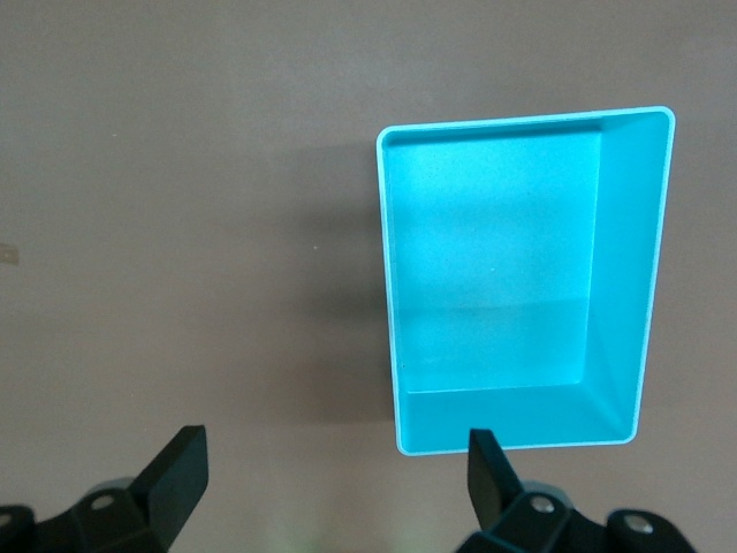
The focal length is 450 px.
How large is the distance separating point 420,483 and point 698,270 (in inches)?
16.54

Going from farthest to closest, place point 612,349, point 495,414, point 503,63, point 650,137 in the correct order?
point 495,414
point 612,349
point 503,63
point 650,137

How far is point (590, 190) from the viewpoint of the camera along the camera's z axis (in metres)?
0.47

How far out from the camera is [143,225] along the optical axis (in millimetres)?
487

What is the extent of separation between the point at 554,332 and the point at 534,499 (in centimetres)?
44.7

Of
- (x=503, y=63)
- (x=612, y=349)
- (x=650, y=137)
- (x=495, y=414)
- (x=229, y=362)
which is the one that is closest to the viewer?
(x=650, y=137)

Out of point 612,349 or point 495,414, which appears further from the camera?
point 495,414

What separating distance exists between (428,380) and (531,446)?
0.452ft

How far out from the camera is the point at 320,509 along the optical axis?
1.975 ft

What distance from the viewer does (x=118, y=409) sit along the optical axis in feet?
1.83

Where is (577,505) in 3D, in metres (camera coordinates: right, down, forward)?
(0.277, 0.305, 0.594)

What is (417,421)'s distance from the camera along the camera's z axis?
0.50m

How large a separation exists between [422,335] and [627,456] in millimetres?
319

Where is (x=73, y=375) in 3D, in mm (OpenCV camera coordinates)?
(-368, 119, 544)

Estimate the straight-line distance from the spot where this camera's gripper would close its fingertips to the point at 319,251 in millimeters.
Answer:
345

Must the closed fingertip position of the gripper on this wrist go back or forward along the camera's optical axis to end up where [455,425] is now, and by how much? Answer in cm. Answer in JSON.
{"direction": "forward", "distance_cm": 32.6}

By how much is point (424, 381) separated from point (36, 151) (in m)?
0.50

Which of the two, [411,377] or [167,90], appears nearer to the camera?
[167,90]

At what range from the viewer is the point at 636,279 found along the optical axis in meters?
0.41

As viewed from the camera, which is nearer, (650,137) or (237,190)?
(650,137)

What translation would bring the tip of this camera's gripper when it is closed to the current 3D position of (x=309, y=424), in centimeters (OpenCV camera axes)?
(-6.7, 12.4, 39.7)

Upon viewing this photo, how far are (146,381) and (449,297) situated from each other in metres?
0.38

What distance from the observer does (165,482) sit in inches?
4.69

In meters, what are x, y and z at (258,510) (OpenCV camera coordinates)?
(-0.154, 0.318, 0.604)

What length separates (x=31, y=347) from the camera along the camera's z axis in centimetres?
53.4

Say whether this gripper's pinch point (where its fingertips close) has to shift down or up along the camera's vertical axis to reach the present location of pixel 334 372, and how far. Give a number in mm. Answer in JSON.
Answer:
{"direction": "down", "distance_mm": 54}

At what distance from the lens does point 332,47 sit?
1.415 feet
